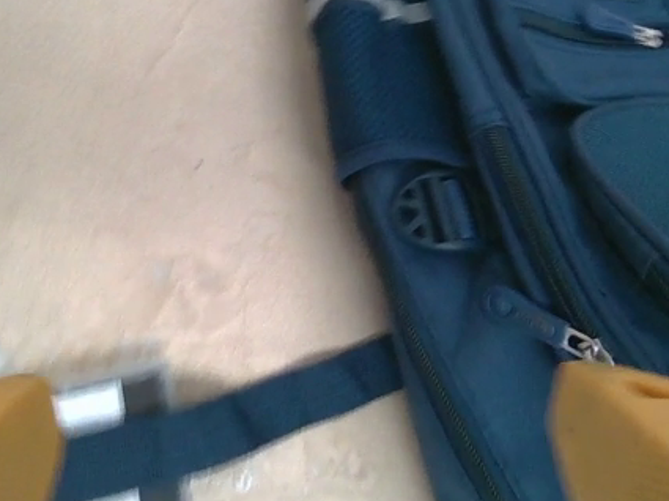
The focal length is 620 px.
Along the image's vertical axis, the strap at pixel <145, 451> is displaced from the zipper at pixel <600, 25> in this direction: down.
For it to be horizontally centred in the picture, the zipper at pixel <600, 25> would have to travel to the left.
Moving the strap at pixel <145, 451> over to the zipper at pixel <600, 25> requires a horizontal shift in the frame to the right.
